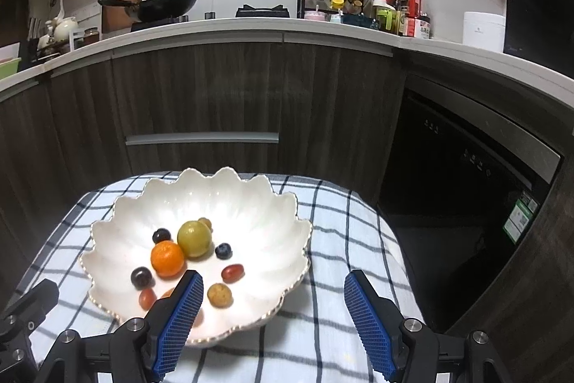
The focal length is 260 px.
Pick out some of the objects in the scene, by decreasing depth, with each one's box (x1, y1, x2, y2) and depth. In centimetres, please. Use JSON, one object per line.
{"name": "black microwave oven", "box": [379, 75, 561, 332], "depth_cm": 44.4}
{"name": "white scalloped bowl", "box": [80, 167, 312, 347], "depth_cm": 35.0}
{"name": "dark blueberry", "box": [152, 228, 171, 244], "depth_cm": 32.6}
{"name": "dark blueberry", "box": [215, 243, 232, 259], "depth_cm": 32.0}
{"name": "green round fruit", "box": [177, 221, 212, 258], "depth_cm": 30.5}
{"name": "orange fruit", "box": [150, 240, 185, 278], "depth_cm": 28.0}
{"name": "dark blueberry", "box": [131, 267, 154, 291], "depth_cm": 26.7}

